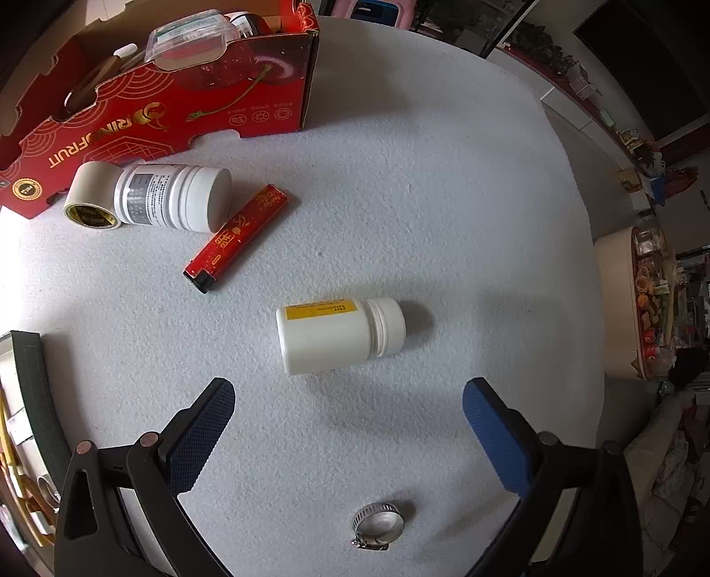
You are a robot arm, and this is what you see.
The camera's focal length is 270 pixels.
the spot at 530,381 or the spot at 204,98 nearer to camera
spot at 204,98
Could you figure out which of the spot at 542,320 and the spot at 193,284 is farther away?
spot at 542,320
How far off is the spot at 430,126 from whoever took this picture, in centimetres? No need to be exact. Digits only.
20
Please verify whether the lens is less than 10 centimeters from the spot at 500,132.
No
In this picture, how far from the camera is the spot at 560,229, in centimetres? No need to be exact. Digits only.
23
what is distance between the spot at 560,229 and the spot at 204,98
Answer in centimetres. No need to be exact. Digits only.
34
